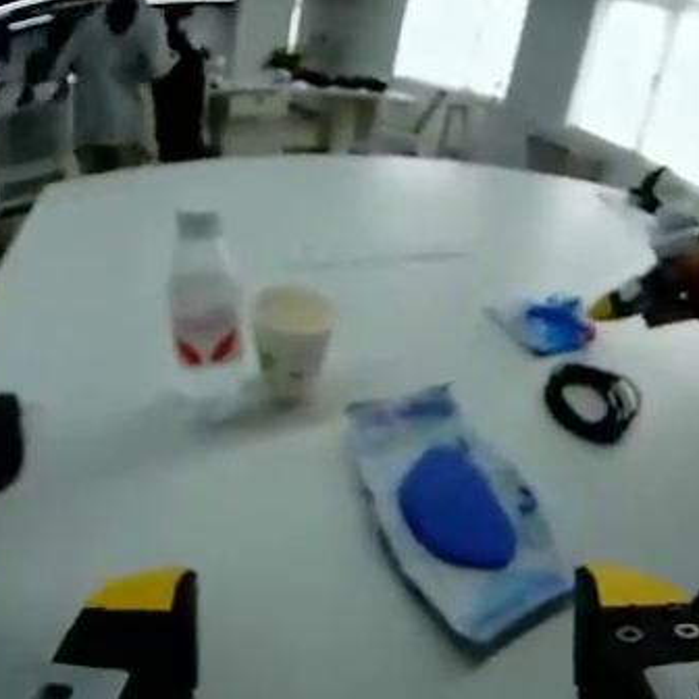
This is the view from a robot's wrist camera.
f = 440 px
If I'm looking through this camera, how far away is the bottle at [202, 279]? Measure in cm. Roughly 26.8 centimetres.
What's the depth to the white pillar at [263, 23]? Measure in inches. Roughly 156.2 inches.
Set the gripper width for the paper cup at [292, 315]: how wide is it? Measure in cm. Roughly 5.6 centimetres.
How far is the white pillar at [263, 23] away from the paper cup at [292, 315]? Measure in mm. Roughly 5854 millimetres.
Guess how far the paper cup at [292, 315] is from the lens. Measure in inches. Roughly 13.4 inches.
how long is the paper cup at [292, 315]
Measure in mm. Roughly 95 millimetres.
